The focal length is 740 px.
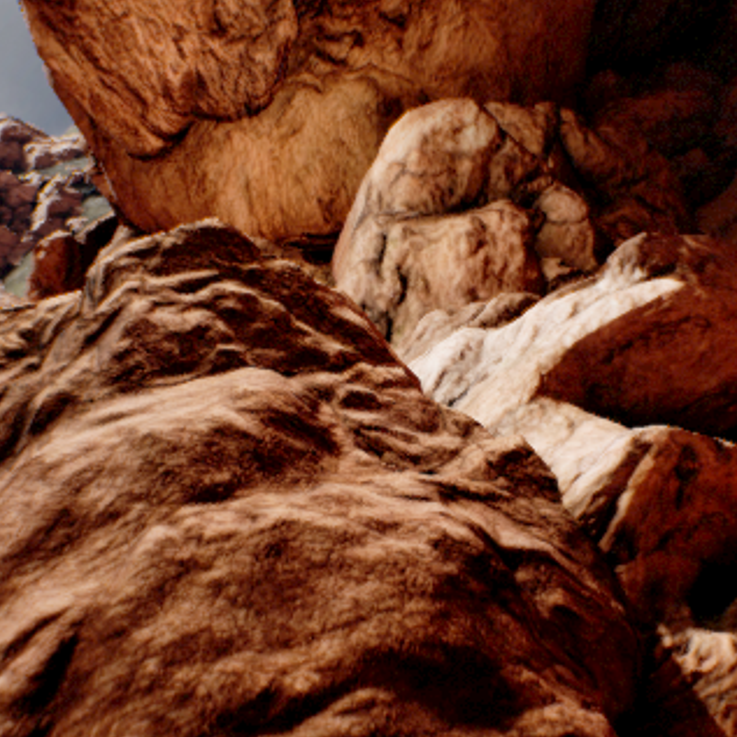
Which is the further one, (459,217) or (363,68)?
(363,68)

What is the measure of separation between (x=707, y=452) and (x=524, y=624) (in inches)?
181

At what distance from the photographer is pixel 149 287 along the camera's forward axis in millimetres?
14459

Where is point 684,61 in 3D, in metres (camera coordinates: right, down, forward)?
(15.78, -15.15, 36.81)

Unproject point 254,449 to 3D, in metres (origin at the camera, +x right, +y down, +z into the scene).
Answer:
(-1.55, 1.15, 10.33)

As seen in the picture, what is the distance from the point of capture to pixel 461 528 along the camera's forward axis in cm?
900

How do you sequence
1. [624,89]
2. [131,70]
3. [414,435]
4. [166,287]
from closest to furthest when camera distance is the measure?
[414,435] < [166,287] < [131,70] < [624,89]

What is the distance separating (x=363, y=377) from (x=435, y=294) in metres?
10.7

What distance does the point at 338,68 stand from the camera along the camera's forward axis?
1213 inches

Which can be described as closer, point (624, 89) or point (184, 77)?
point (184, 77)

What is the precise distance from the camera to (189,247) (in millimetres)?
15393

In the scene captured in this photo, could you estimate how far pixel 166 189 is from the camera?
32.6m

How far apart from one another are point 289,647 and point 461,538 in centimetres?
244

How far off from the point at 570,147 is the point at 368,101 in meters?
8.48

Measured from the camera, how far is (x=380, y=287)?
2423 centimetres

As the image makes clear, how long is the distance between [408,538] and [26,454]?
6.53 m

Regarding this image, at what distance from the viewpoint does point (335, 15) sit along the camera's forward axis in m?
31.5

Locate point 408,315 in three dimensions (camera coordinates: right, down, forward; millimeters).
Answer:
(1340, -1675, 24099)

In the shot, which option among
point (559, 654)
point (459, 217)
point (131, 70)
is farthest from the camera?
point (131, 70)

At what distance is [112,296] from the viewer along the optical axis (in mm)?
14464

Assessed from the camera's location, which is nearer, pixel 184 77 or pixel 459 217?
pixel 459 217

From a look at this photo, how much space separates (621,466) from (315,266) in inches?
923

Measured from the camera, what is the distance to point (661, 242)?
13.8 meters
